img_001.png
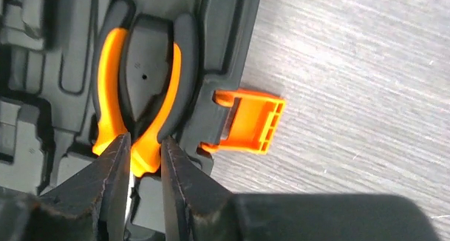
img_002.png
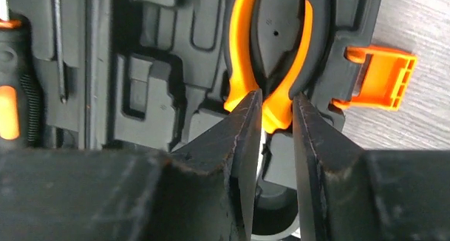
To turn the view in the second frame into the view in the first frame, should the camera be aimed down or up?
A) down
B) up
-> B) up
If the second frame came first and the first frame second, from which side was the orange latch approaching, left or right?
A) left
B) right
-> B) right
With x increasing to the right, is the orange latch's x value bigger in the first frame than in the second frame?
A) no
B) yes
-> A) no
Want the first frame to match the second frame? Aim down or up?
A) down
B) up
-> A) down
